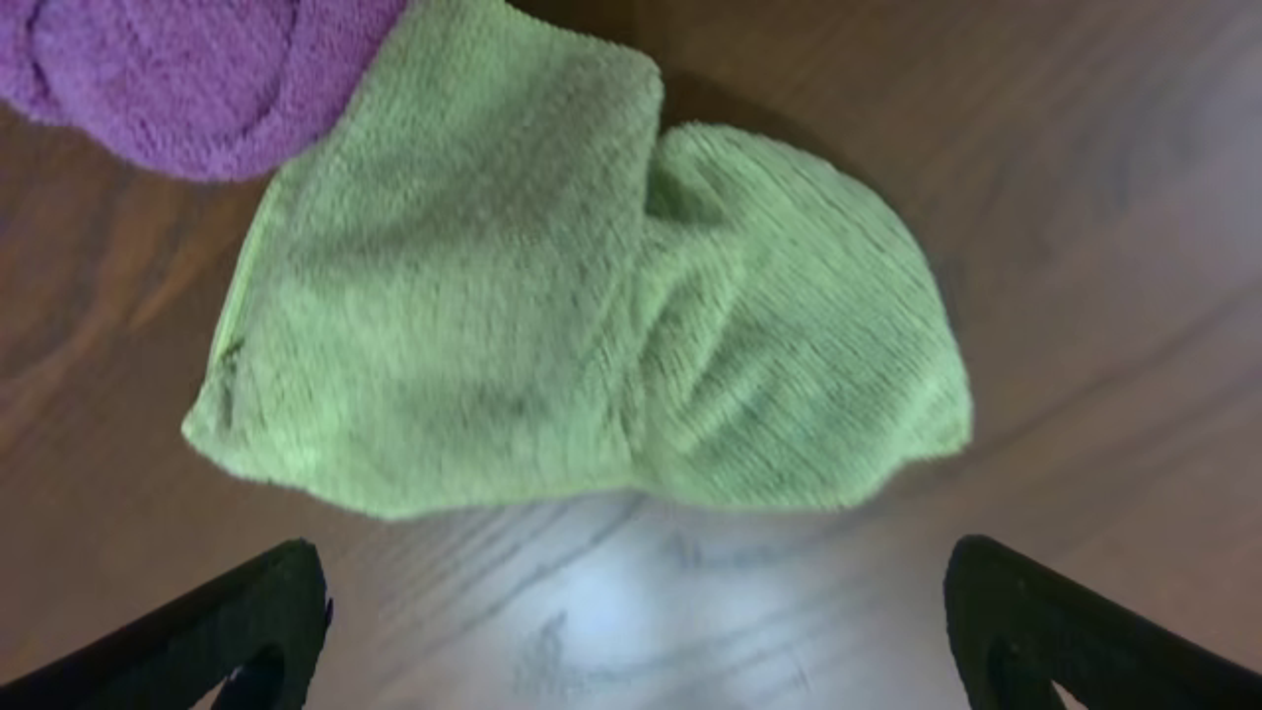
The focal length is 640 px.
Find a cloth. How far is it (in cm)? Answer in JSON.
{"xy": [572, 318], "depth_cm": 16.0}
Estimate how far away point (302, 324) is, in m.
0.18
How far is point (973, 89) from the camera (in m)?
0.20
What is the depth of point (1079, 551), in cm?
23.3
